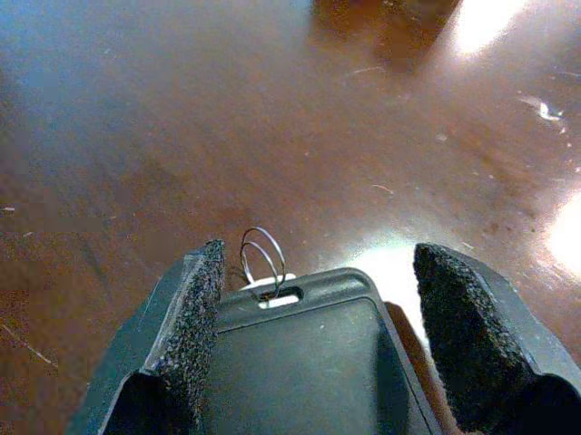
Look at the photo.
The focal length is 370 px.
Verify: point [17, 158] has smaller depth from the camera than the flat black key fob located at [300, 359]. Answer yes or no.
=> No.
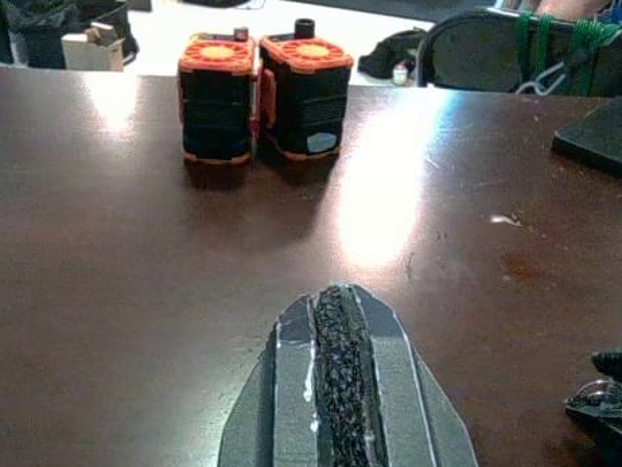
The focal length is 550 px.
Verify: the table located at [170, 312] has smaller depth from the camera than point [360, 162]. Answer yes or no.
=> Yes.
